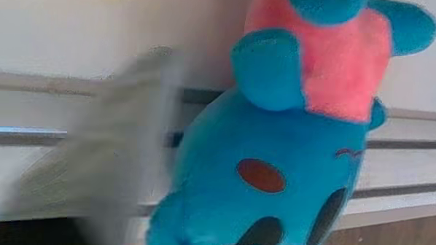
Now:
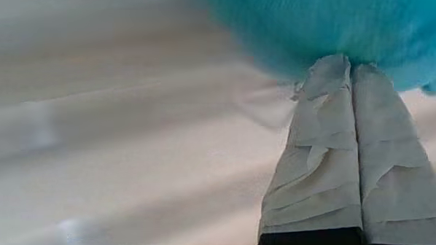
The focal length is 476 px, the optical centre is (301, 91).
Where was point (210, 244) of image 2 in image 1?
hidden
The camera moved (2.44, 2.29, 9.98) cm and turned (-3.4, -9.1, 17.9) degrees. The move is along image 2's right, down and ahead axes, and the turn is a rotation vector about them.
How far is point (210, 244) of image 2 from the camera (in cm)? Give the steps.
Match in image 1: hidden, so can't triangulate
Depth by eye: about 18.8 cm
